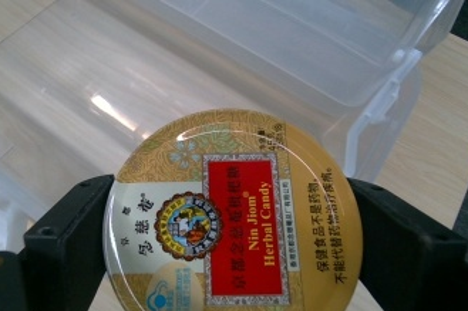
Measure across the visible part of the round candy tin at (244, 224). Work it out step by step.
Actual span ≈ 6.4 cm
Opposite edges: (107, 224), (360, 224)
Span in pixels = 360 - 107 = 253 px
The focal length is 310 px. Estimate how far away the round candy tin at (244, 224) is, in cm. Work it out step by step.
Depth = focal length * actual span / span in pixels = 310 * 6.4 / 253 = 7.8 cm
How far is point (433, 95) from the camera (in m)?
0.288
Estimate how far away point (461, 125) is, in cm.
27.6
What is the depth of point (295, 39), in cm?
30.3
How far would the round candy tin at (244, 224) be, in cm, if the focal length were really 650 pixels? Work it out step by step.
Depth = focal length * actual span / span in pixels = 650 * 6.4 / 253 = 16.4 cm
